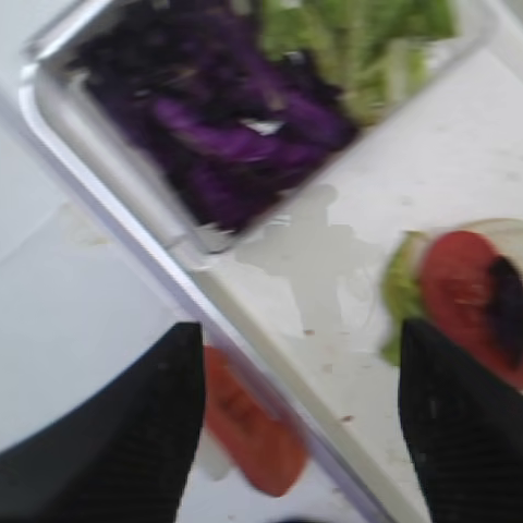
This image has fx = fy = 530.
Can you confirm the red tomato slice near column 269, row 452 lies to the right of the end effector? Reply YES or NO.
NO
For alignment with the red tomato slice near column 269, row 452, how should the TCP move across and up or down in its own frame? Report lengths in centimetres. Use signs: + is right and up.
[-1.5, -14.1]
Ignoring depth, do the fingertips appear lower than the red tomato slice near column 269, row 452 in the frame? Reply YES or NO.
NO
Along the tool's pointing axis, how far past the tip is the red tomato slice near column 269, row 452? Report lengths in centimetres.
12.2
